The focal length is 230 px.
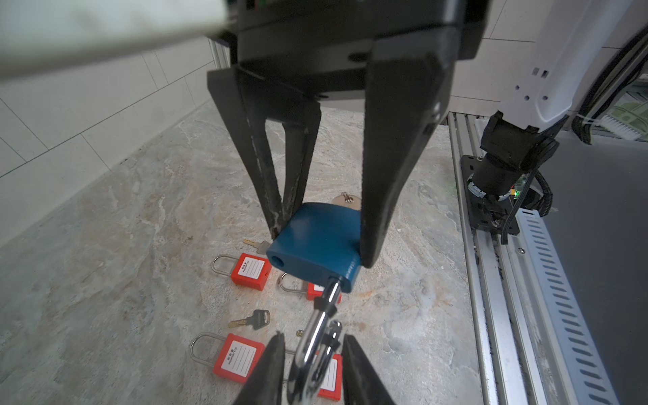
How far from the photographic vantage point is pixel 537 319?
11.47 inches

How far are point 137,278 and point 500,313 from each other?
1.681ft

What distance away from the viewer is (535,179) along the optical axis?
450 mm

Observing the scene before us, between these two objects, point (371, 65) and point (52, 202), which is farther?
point (52, 202)

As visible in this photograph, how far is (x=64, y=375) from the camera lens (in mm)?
260

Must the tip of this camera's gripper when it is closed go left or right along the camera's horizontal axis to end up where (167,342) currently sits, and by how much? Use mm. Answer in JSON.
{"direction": "left", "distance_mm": 180}

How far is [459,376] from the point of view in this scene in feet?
0.844

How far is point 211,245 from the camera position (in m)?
0.372

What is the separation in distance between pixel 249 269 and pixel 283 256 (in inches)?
9.27

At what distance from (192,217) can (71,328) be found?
202 mm

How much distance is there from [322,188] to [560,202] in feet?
1.462

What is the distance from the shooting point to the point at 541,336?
0.915 ft

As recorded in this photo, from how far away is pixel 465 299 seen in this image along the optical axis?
0.314 meters

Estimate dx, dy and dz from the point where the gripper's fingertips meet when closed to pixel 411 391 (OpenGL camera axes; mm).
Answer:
(111, -130, -154)

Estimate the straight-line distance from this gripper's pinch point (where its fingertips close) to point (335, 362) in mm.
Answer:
186

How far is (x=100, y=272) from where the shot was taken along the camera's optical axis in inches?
13.53

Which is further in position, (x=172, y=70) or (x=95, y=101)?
(x=172, y=70)

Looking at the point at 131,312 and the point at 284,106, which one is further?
the point at 131,312

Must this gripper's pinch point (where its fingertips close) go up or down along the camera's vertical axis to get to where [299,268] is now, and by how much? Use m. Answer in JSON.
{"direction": "up", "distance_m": 0.028}

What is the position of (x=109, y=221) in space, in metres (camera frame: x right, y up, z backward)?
(-0.365, -0.010, -0.407)

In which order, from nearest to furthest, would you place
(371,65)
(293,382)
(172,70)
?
(371,65) < (293,382) < (172,70)

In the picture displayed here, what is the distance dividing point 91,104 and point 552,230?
2.958ft

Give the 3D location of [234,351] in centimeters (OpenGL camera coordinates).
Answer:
(-8.9, -14.4, -25.7)

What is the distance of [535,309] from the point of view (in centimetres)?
29.9

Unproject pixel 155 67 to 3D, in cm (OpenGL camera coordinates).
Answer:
(-39.8, 35.2, -57.5)

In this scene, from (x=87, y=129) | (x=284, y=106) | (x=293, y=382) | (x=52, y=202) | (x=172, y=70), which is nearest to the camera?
(x=293, y=382)

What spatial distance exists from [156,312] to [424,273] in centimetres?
38.1
